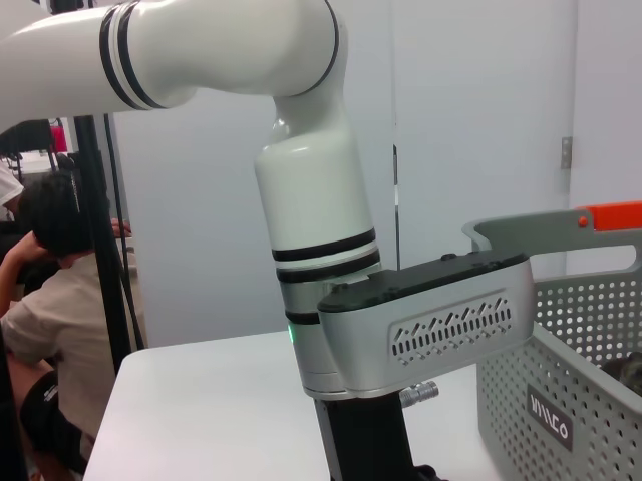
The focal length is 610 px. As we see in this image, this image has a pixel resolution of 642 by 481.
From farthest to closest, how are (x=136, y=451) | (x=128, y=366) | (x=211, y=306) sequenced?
(x=211, y=306) > (x=128, y=366) > (x=136, y=451)

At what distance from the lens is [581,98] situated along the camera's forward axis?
80.7 cm

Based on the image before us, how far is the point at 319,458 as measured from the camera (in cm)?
54.0

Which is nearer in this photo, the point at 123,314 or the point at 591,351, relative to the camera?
the point at 591,351

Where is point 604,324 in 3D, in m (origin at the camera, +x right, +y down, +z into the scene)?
(0.265, 0.078, 0.587)

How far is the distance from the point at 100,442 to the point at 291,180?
1.270 feet

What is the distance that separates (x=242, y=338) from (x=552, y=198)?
48.3 centimetres

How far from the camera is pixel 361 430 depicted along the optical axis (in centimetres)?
35.0

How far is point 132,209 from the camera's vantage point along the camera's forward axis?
86.8cm

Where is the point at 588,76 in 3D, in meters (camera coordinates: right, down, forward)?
(0.335, -0.214, 0.787)

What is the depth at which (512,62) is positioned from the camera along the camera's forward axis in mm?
831

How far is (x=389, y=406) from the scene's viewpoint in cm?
35.2

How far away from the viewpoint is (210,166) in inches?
33.75

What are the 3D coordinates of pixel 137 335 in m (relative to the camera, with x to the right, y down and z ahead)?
(-0.362, 0.176, 1.169)

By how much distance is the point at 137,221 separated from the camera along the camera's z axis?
2.864 feet

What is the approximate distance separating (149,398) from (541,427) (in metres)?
0.420

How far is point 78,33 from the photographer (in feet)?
1.101

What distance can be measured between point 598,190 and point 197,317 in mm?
587

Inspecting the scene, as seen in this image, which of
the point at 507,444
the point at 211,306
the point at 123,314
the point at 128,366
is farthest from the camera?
the point at 123,314

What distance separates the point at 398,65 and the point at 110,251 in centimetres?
60.0

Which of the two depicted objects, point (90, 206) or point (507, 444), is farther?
point (90, 206)

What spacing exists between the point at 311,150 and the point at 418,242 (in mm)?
596
